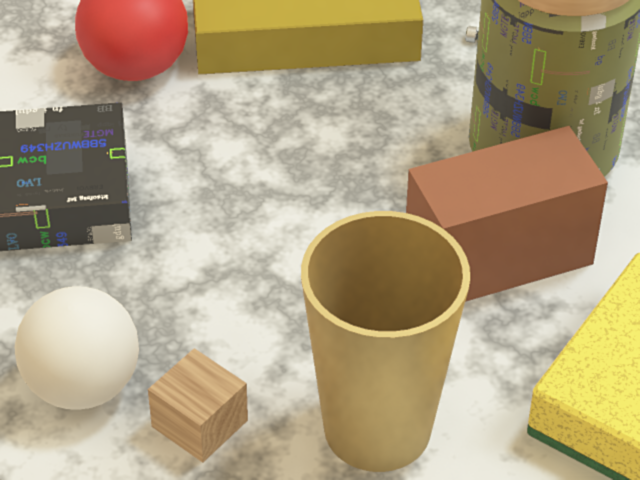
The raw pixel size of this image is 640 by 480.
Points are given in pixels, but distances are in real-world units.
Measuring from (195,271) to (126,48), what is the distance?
0.138 metres

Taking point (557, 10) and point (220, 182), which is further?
point (220, 182)

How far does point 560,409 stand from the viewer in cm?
79.9

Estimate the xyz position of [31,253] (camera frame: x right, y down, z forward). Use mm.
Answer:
(-146, 7, 902)

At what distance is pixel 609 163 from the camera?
0.929 metres

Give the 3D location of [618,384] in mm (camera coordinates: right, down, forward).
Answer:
(135, 65, 805)

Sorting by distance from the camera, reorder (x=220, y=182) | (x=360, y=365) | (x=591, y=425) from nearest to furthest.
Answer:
(x=360, y=365), (x=591, y=425), (x=220, y=182)

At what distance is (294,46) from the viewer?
0.985 meters

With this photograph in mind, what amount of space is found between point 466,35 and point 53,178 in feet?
0.846

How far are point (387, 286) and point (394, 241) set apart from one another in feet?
0.090

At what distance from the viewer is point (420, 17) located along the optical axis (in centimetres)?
98.0

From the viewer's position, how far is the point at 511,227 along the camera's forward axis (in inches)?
33.59

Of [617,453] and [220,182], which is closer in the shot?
[617,453]

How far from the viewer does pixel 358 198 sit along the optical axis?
3.051 ft

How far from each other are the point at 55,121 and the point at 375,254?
0.224m

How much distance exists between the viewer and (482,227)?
84.5cm

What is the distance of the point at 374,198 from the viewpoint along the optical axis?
3.051 ft

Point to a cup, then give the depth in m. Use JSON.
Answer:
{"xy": [378, 368], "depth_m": 0.744}
